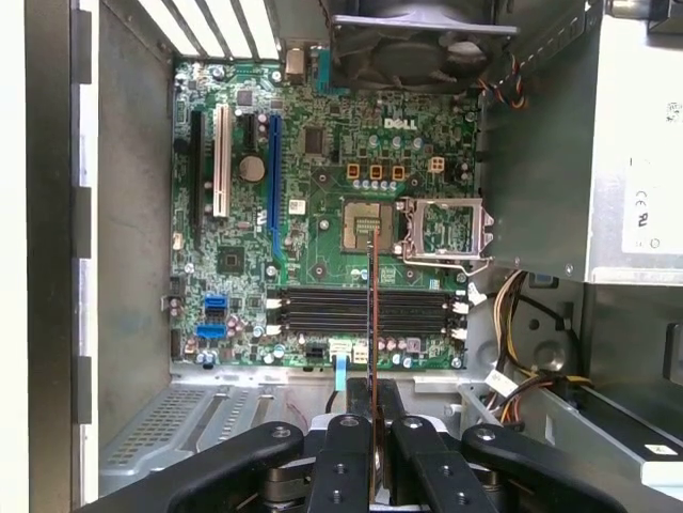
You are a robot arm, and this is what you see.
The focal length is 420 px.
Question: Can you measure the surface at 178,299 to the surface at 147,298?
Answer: Around 32 millimetres.

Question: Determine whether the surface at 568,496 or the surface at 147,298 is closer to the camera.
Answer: The surface at 568,496.

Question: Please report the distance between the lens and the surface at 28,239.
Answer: Around 168 millimetres.

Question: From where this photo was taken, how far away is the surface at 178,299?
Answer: Around 335 millimetres.

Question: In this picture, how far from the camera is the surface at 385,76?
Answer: Around 267 millimetres.

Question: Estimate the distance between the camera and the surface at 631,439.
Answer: Around 240 millimetres.

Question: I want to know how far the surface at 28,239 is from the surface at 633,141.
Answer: Around 278 millimetres.

